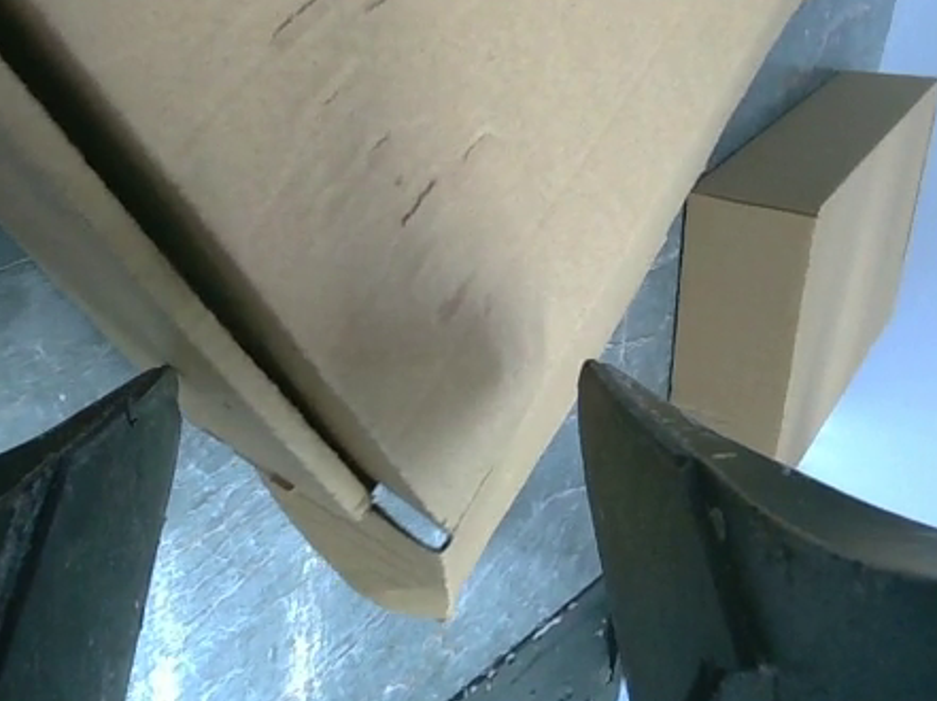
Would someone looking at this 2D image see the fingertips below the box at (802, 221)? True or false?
True
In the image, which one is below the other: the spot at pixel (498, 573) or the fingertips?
The spot at pixel (498, 573)
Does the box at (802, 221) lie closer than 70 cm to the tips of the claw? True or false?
True
